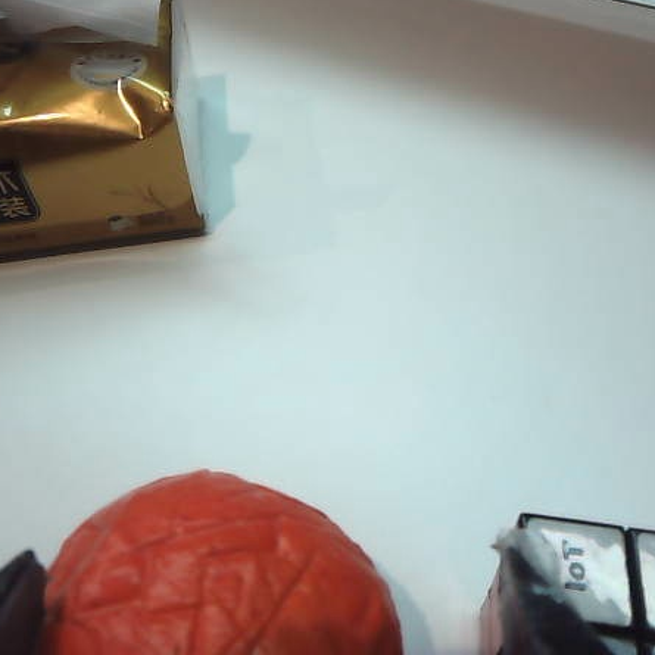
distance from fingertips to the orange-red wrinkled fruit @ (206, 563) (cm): 1.0
